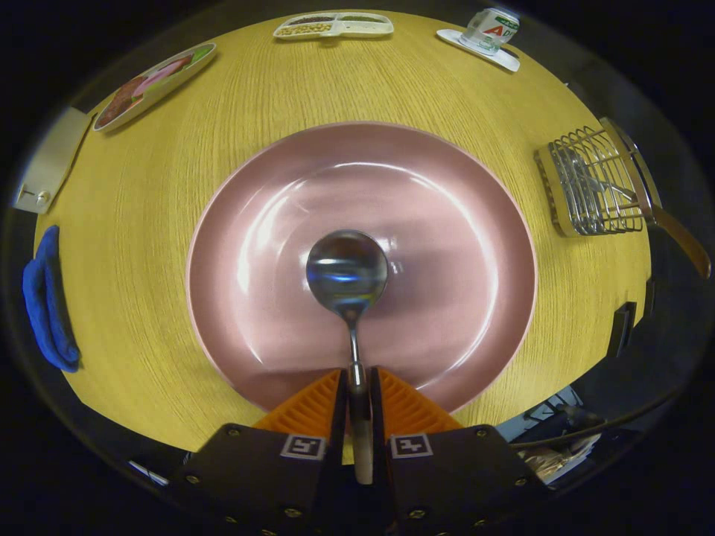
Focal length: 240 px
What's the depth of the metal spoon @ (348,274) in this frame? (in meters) approx. 0.122 meters
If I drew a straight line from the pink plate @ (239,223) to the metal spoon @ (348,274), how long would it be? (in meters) approx. 0.069 meters
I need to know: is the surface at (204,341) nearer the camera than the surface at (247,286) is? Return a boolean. true
